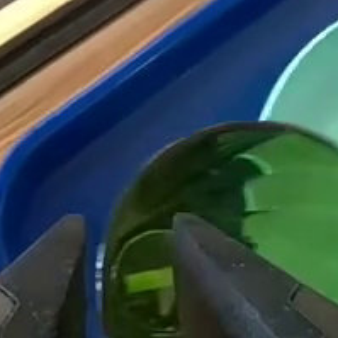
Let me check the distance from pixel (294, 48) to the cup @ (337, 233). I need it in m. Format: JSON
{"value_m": 0.204}
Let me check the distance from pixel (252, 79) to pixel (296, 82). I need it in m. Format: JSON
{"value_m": 0.037}
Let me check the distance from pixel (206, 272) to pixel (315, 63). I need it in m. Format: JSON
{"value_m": 0.249}
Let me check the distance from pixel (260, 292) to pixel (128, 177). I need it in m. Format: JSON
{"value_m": 0.240}
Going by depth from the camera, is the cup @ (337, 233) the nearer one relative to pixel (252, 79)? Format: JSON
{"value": true}
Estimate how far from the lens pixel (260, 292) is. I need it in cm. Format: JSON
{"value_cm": 7.6}
